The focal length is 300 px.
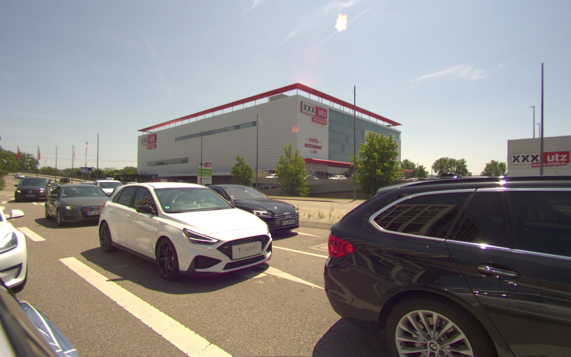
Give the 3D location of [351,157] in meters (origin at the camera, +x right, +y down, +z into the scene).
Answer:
(8.56, -2.37, 36.12)

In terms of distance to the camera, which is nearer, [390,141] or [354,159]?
[354,159]

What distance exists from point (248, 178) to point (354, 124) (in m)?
24.9

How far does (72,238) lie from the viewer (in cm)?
785

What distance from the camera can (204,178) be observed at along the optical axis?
5612cm

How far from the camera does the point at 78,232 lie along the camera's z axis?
8.92 meters

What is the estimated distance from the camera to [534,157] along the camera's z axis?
28916mm

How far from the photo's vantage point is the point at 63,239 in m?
7.65

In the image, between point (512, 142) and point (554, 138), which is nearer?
point (554, 138)

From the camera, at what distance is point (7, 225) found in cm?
425

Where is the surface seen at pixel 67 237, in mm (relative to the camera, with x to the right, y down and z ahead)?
(-5696, 1567, 7932)

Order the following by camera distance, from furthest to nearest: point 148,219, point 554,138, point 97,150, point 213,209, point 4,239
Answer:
point 97,150 → point 554,138 → point 213,209 → point 148,219 → point 4,239

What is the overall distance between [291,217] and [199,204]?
2.41 m

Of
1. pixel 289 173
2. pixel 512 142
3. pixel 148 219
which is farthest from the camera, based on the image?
pixel 289 173

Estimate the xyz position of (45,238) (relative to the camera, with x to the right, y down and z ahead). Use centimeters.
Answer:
(-622, 157, 785)

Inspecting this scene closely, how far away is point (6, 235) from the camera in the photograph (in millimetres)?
3913

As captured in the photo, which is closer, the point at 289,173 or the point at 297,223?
the point at 297,223

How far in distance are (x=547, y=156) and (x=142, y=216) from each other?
118 feet

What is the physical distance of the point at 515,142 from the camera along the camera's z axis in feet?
98.3

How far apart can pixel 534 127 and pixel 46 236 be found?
64042 millimetres

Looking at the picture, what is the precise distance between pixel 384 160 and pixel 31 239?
3207 centimetres

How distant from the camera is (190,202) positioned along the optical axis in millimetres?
6306

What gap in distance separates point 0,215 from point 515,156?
37785 millimetres
